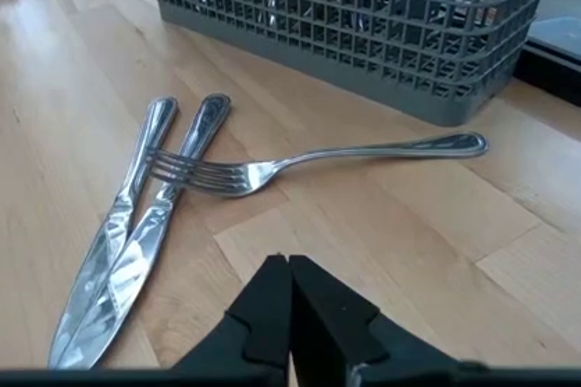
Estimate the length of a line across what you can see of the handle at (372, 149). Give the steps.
Actual size ≈ 10.8 cm
Edge pixels: (304, 153), (487, 144)
Size in pixels = √((487 - 304)² + (153 - 144)²) = 183 px
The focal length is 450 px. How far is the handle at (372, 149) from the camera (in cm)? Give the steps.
Distance from the camera = focal length × actual size / size in pixels = 450 × 10.8 / 183 = 26.6 cm
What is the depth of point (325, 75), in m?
0.321
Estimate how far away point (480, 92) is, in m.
0.271
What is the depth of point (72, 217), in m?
0.249
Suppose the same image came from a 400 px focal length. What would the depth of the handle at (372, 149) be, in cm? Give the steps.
Distance from the camera = focal length × actual size / size in pixels = 400 × 10.8 / 183 = 23.6 cm
